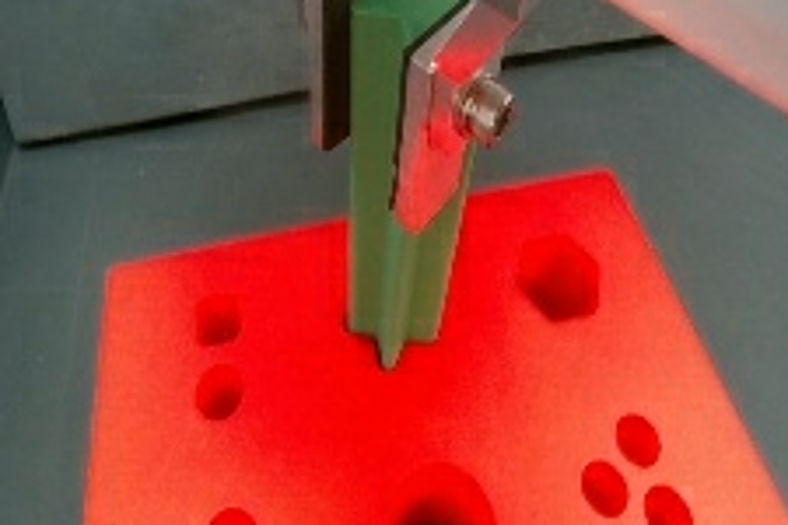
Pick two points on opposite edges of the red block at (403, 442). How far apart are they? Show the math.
Real size ≈ 23.3 cm
Edges: (92, 442), (751, 442)
Size in the image = 751 - 92 = 659 px
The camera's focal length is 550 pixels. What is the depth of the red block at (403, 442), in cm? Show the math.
Distance = focal length × real size / size in the image = 550 × 23.3 / 659 = 19.4 cm
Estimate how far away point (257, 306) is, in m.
0.23
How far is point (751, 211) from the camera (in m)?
0.30
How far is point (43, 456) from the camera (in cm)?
25.1
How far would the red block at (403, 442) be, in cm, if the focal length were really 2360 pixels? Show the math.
Distance = focal length × real size / size in the image = 2360 × 23.3 / 659 = 83.4 cm
